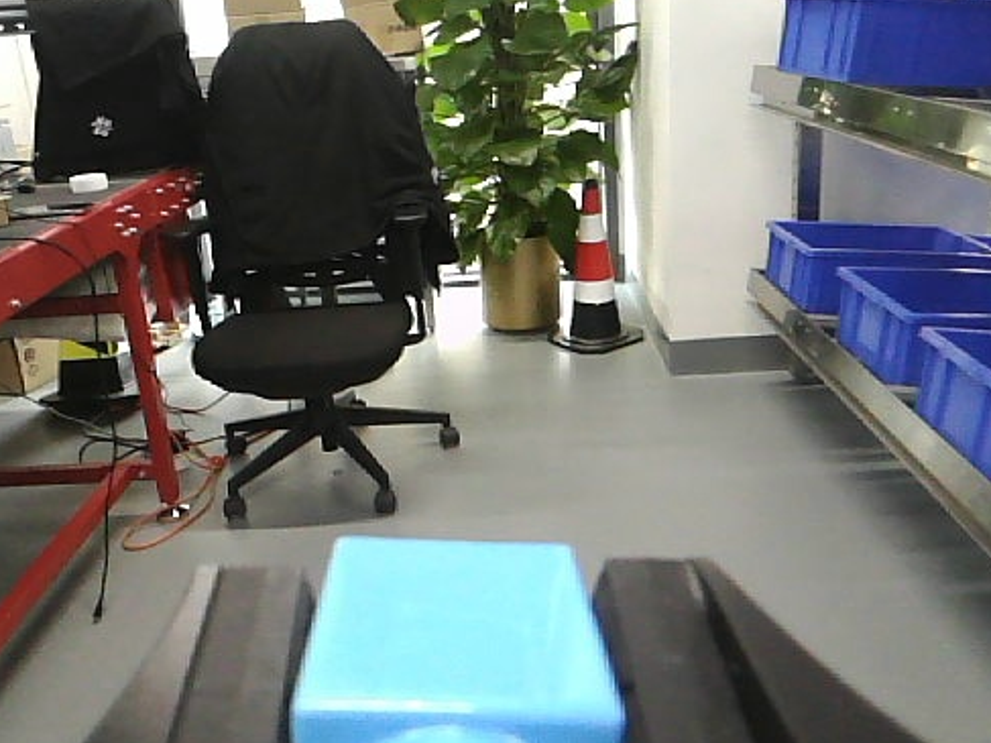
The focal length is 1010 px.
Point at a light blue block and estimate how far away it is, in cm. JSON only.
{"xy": [456, 709], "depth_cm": 8.3}
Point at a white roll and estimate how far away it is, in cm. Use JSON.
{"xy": [80, 182], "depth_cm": 232.2}
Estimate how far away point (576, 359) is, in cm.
311.1
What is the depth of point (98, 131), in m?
2.49
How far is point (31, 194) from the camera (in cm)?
231.6
